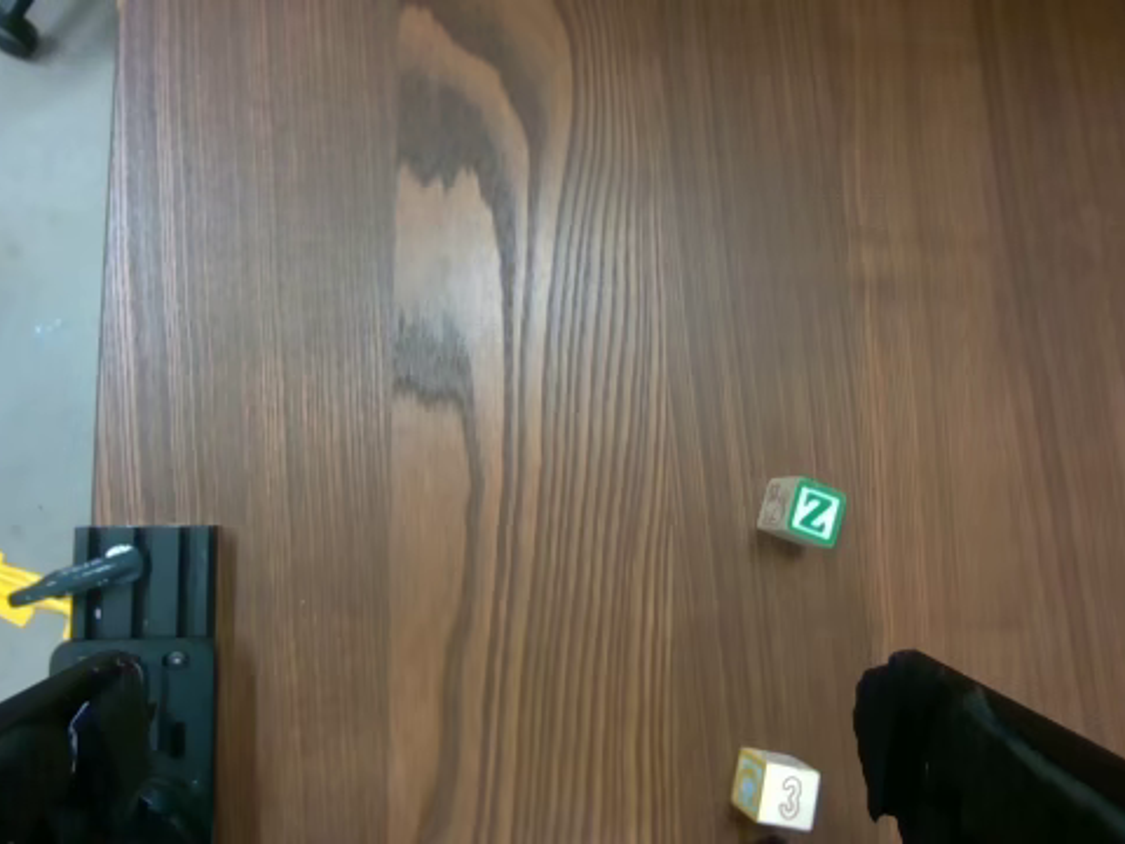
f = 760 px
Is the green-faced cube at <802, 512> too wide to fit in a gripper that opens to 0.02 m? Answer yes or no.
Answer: Yes
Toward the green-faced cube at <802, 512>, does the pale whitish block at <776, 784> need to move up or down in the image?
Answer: up
